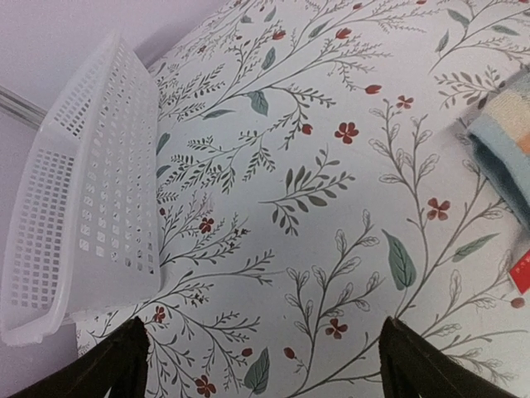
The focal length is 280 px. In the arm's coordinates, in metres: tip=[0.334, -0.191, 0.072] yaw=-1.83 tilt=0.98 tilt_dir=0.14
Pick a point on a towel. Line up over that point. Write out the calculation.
Towel: pixel (499, 133)
Going straight down, the gripper lands at: (323, 327)
Error right in the picture ≈ 0.115 m
Error up in the picture ≈ 0.080 m
Picture right, in the arm's axes = (cos(yaw), sin(yaw)) = (cos(-1.83), sin(-1.83)) = (-0.256, -0.967)
Picture up, in the arm's axes = (-sin(yaw), cos(yaw)) = (0.967, -0.256)
Move = error right · picture right + error up · picture up = 0.115 · (-0.256, -0.967) + 0.080 · (0.967, -0.256) = (0.048, -0.132) m
New position = tip + move = (0.334, -0.191) + (0.048, -0.132) = (0.382, -0.323) m
Length of the move = √(0.048² + (-0.132)²) = 0.140 m
Lined up already (within 0.02 m)? 0.140 ≥ 0.02, so no
